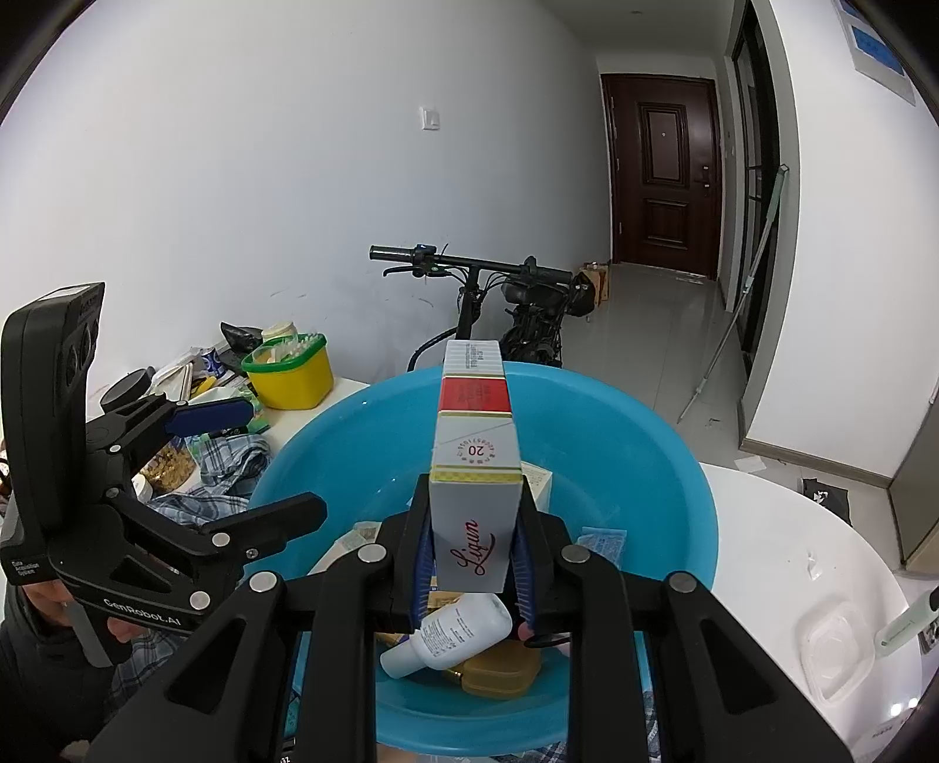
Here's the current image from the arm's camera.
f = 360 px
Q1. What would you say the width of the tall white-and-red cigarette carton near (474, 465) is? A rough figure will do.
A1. about 22 mm

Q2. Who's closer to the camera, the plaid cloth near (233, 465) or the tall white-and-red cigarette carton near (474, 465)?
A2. the tall white-and-red cigarette carton

